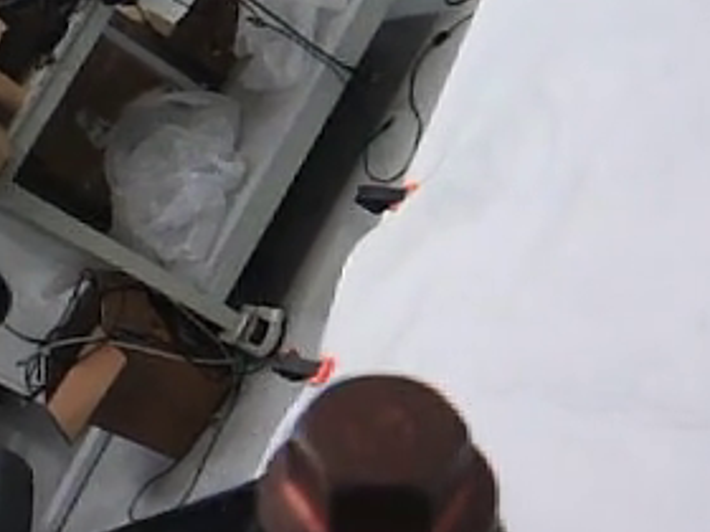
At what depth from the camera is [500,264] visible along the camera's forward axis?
614mm

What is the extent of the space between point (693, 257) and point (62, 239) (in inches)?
61.25

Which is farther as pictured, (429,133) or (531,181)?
(429,133)

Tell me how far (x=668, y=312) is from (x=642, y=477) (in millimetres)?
71

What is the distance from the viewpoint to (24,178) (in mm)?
2108

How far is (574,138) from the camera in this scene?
2.025 ft

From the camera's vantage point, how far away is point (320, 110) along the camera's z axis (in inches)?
81.47

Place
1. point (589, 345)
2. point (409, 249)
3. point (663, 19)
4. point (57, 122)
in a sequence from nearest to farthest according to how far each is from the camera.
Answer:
point (589, 345), point (663, 19), point (409, 249), point (57, 122)

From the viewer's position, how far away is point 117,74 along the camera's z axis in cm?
221.7

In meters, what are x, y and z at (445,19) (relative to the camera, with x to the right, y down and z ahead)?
(0.153, -0.420, 2.099)

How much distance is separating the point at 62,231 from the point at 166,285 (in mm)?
182

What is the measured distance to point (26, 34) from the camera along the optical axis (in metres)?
2.011

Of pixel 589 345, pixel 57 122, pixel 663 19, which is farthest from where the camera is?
pixel 57 122

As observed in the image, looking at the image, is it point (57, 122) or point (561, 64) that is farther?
point (57, 122)

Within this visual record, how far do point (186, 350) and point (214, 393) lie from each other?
0.086 meters

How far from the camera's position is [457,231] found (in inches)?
26.00

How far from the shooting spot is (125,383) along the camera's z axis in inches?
79.46

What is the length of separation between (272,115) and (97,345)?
48.4cm

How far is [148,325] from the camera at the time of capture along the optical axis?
207.0cm

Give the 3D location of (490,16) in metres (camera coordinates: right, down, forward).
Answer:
(0.082, -0.152, 0.749)

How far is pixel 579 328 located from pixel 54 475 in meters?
2.117

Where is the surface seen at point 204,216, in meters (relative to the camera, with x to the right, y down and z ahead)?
(-0.250, -0.082, 2.060)

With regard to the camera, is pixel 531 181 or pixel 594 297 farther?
pixel 531 181
